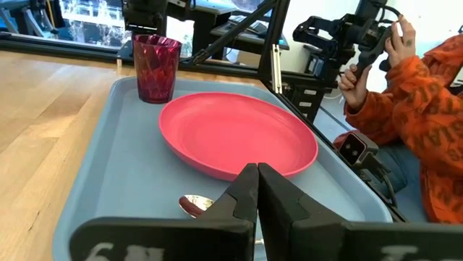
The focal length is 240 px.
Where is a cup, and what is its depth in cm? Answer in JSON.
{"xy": [156, 49], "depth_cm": 41.1}
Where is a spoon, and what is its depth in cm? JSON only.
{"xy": [195, 204], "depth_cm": 25.6}
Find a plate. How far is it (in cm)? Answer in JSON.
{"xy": [227, 130], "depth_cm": 42.5}
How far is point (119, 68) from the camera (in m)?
0.600
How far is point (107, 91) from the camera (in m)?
0.478
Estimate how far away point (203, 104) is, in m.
0.454
